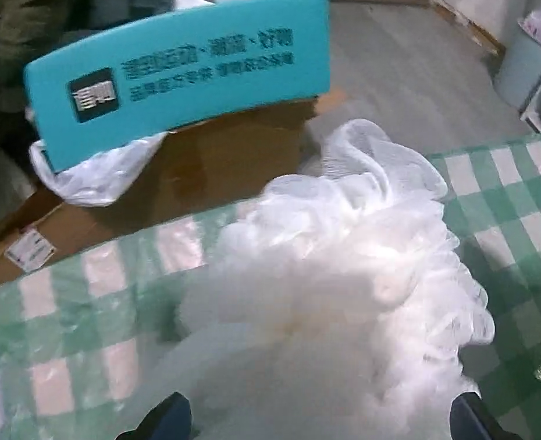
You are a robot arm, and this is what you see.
Estimate how far from the lens the spot at x=493, y=407 is. I need it in inches. Tell me briefly. -> Looks like 7.4 in.
Which is farther from the spot the photo was taken from, the spot at x=225, y=98 or the spot at x=121, y=46? Tell me briefly. -> The spot at x=225, y=98, it's more distant.
What's the range from the camera to the spot at x=79, y=149 (inches)? Tell me briefly. -> I'd estimate 14.1 in.
